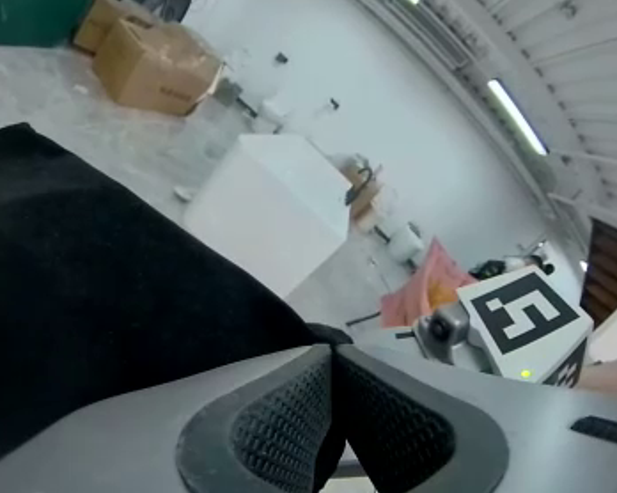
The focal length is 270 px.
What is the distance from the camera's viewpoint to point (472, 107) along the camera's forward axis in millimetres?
3298

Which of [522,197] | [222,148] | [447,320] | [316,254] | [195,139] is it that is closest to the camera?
[447,320]

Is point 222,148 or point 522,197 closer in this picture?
point 222,148

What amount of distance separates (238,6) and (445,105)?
12.327 ft

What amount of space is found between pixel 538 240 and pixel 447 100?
125.17 inches

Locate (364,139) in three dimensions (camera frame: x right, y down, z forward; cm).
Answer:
(89.8, -173.7, 406.6)

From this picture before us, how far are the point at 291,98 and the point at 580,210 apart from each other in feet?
16.31

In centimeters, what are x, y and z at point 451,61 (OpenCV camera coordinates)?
(198.6, -258.0, 293.3)

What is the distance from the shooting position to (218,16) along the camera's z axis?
10.785 ft

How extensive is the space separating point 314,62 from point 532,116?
131.37 inches

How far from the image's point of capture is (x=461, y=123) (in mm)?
3662

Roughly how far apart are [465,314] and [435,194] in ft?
15.15

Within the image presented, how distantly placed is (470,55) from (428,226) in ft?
9.16

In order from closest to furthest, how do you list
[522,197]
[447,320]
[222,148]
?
[447,320] < [222,148] < [522,197]

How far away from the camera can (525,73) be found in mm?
2024

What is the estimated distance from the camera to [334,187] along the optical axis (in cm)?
198.8

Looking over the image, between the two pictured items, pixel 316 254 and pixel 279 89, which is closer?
pixel 316 254

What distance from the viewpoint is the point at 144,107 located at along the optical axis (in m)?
1.81

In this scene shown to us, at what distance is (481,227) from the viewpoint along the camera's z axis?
167.83 inches

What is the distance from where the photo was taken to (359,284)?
8.637 feet

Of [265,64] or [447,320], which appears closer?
[447,320]

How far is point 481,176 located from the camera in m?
3.93

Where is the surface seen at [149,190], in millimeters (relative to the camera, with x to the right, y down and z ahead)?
(-896, -295, 1389)
